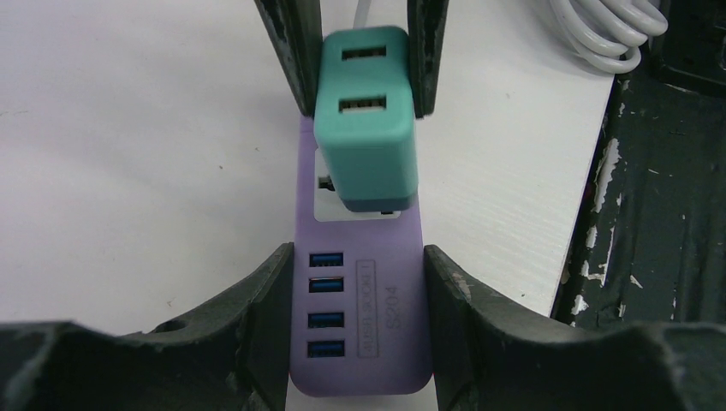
The black base rail @ (659, 214) has a depth from the camera of 6.9 in.
The distance from the camera to the teal plug @ (364, 128) is 3.5 in.
Along the optical axis, the purple socket strip @ (360, 342) is offset behind point (561, 367) by 3.1 in.
The distance between the lens and point (2, 274) is 6.7 in.
